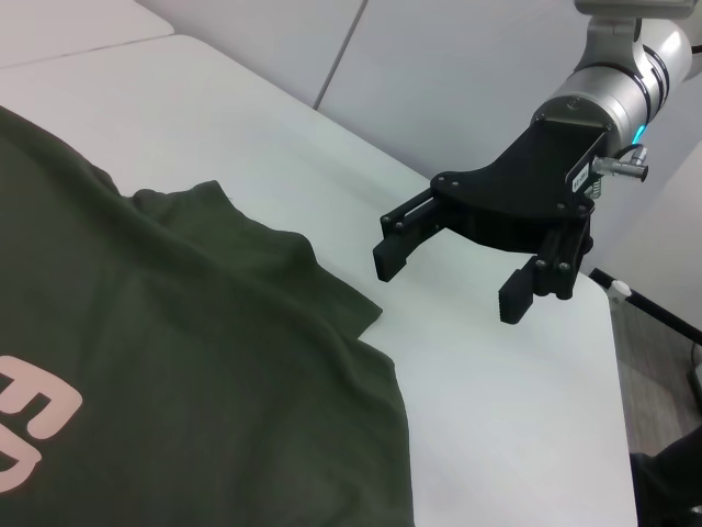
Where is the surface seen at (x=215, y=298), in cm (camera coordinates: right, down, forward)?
(-8.1, 1.9, 42.4)

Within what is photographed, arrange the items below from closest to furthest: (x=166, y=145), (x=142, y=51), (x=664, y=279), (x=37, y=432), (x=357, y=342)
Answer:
(x=37, y=432) < (x=357, y=342) < (x=166, y=145) < (x=142, y=51) < (x=664, y=279)

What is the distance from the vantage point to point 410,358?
1.601 ft

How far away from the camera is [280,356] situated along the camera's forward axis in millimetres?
413

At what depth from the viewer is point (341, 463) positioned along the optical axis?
373mm

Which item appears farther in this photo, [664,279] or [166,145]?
[664,279]

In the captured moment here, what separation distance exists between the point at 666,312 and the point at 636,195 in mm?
1974

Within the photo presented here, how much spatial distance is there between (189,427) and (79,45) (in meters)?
0.453

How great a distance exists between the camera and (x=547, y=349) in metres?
0.594

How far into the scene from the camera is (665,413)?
81.27 inches

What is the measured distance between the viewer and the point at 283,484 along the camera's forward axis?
1.130 ft

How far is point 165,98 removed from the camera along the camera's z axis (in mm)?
638

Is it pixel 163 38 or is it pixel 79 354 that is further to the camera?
pixel 163 38

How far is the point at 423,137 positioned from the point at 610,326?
29.3cm

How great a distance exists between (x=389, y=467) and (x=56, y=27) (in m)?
0.530

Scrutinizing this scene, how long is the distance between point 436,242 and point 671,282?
6.835 feet

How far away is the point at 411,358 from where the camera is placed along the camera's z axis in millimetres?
489

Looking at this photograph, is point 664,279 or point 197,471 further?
point 664,279

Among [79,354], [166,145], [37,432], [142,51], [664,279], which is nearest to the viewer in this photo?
[37,432]

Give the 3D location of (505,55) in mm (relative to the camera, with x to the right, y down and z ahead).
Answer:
(171, -225, 711)

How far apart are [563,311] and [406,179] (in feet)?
0.742

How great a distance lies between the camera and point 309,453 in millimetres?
368

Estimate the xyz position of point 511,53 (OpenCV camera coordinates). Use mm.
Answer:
(177, -226, 708)
